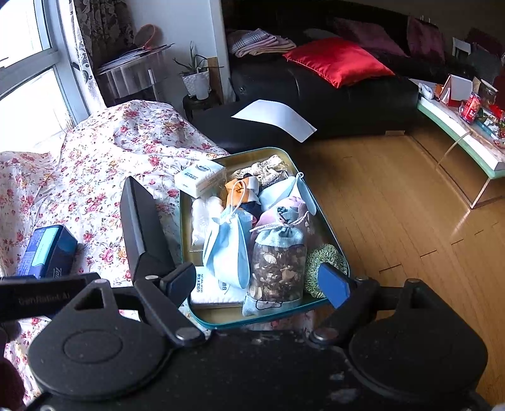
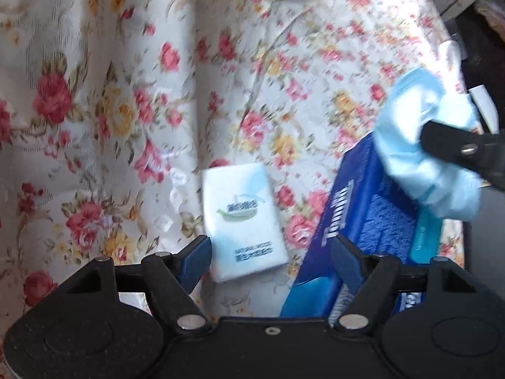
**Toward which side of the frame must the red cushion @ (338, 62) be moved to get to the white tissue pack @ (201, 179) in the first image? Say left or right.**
Left.

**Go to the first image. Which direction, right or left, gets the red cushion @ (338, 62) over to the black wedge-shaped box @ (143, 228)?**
Left.

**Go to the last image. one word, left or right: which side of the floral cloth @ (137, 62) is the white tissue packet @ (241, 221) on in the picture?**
Right.

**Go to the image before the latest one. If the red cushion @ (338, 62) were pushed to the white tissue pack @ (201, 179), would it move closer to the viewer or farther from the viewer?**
Closer.

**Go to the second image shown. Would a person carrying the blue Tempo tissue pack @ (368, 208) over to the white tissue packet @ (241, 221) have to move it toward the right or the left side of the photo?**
Left.

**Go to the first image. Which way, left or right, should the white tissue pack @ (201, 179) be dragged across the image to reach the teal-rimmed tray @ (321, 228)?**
Right.

